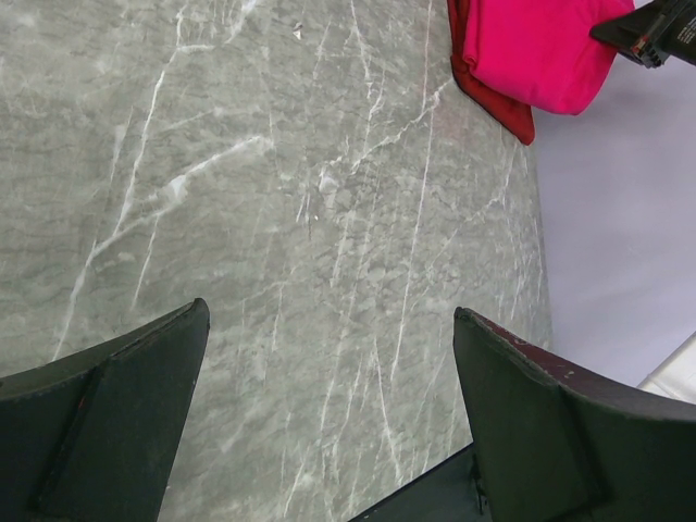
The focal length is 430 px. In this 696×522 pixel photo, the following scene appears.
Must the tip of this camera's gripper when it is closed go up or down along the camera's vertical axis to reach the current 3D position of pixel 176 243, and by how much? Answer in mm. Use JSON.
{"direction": "up", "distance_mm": 31}

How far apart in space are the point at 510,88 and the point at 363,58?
0.304m

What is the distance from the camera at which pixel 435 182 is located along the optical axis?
1.680ft

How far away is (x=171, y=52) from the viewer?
27.5cm

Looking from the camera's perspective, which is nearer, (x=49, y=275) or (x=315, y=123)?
(x=49, y=275)

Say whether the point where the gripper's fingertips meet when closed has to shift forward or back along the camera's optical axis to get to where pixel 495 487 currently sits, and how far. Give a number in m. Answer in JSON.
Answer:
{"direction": "back", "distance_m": 0.044}

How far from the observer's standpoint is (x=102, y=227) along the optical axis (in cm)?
23.5

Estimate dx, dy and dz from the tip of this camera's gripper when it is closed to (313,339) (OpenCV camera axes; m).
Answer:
(-0.020, 0.044, 0.195)

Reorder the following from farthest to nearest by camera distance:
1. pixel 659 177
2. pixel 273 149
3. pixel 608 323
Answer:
pixel 608 323 → pixel 659 177 → pixel 273 149

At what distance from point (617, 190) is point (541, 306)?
24.1 cm

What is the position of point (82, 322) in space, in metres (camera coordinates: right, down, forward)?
(-0.140, 0.031, 0.223)

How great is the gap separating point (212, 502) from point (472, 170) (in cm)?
50.4

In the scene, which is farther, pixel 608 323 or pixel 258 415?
pixel 608 323

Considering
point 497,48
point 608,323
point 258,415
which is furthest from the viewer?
point 608,323

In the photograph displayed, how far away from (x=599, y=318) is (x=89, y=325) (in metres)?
0.796

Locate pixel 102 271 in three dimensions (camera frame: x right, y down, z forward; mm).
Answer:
(-135, 4, 233)

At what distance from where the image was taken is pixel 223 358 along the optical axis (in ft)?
0.928

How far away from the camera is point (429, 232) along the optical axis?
19.31 inches

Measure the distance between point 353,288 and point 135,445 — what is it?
0.291 metres

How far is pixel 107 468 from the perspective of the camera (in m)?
0.088

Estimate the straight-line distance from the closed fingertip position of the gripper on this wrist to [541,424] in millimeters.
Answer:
82

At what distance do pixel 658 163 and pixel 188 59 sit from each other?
0.750 meters

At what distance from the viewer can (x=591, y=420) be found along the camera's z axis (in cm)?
6.5

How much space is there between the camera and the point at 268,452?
0.989 feet

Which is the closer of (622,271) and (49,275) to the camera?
(49,275)

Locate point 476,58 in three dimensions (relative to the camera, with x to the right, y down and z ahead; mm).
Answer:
(174, -274, 563)

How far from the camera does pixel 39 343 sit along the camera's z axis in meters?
0.209
